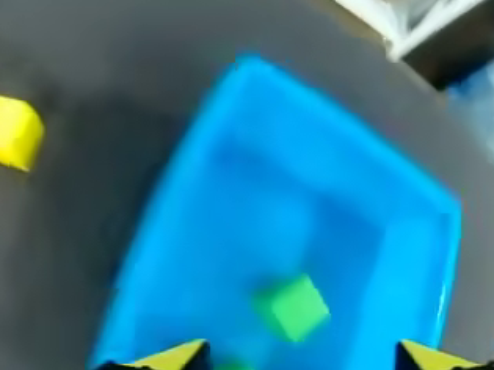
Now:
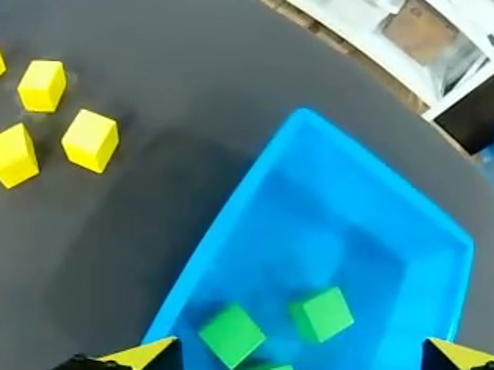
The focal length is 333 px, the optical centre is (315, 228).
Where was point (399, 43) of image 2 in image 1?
out of view
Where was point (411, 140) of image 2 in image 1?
[381, 89]
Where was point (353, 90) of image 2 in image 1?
[311, 31]
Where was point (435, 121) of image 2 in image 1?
[401, 61]
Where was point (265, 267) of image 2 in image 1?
[218, 254]
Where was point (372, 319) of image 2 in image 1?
[347, 305]
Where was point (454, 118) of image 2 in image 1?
[420, 56]
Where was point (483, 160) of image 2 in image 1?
[450, 98]
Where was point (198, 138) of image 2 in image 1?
[128, 108]
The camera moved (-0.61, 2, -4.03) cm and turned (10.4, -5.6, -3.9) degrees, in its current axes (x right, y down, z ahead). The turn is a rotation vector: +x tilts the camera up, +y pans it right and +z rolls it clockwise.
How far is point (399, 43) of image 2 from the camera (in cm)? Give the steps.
Same point in image 1: out of view, so can't triangulate
Depth ≈ 134.5 cm
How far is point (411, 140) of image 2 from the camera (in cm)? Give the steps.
Same point in image 1: (381, 89)
Lens distortion: too large to triangulate
Depth ≈ 35.1 cm
